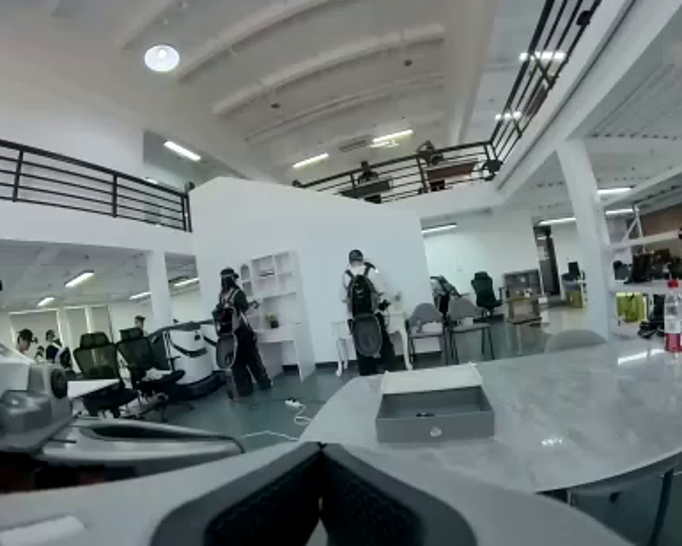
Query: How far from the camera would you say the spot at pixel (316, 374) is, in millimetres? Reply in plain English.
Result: The camera sees the spot at pixel (316, 374) at a depth of 3653 millimetres.
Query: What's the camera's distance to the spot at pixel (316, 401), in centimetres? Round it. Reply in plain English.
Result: The range from the camera to the spot at pixel (316, 401) is 263 centimetres.
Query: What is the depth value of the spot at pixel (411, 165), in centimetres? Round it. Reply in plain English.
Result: The depth of the spot at pixel (411, 165) is 553 centimetres.
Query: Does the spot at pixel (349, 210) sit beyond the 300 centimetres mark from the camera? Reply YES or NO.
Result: YES
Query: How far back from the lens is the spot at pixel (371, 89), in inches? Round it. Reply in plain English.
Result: Measured from the camera, the spot at pixel (371, 89) is 238 inches away.
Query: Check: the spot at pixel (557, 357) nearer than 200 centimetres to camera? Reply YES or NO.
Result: YES
